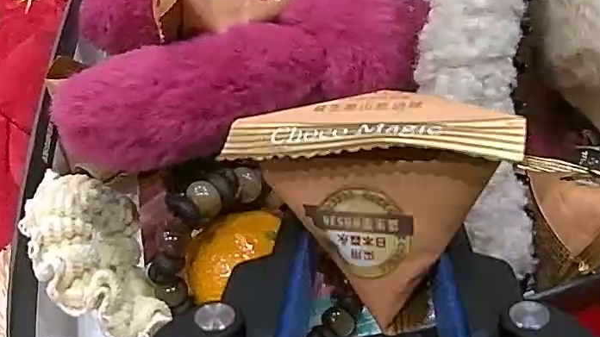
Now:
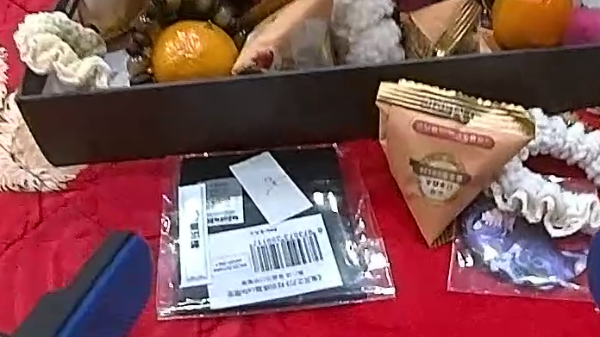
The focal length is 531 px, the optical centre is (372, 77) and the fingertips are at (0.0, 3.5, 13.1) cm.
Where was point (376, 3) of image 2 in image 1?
[509, 200]
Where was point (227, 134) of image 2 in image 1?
out of view
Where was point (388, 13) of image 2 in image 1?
[521, 208]
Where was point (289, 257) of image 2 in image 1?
out of view
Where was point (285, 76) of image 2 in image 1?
[408, 333]
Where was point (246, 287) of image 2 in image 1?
out of view
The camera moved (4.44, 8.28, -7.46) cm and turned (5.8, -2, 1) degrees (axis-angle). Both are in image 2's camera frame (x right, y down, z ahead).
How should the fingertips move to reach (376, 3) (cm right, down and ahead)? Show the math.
Match in image 1: (509, 200)
Lens distortion: small
Without the rotation = (509, 200) rotated by (-5.8, 2, -1) degrees = (536, 257)
Disparity in y = 257 - 3 = 254 px
Pixels from centre = 257 - 77 = 180 px
Depth = (focal length · move down - pixels from centre · move ahead) / disparity = (531 · 8.28 - 180 · (-7.46)) / 254 = (4396.68 - (-1342.8)) / 254 = 5739.48 / 254 = 22.6 cm
Right of the camera = (x - centre x) · depth / focal length = (376 - 372) · 22.6 / 531 = 0.2 cm
Down from the camera = (y - centre y) · depth / focal length = (3 - 77) · 22.6 / 531 = -3.1 cm
From the fingertips = (right, down, depth) - fingertips = (0.2, -3.1, 22.6) - (0.0, 3.5, 13.1) = (0.2, -6.6, 9.5) cm
Between the fingers? no
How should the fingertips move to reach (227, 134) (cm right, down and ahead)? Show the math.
Match in image 1: out of view, so can't triangulate
Estimated depth ≈ 20.7 cm
Right of the camera ≈ -5.8 cm
Down from the camera ≈ 2.3 cm
From the fingertips = (right, down, depth) - fingertips = (-5.8, 2.3, 20.7) - (0.0, 3.5, 13.1) = (-5.8, -1.2, 7.6) cm
Between the fingers? no
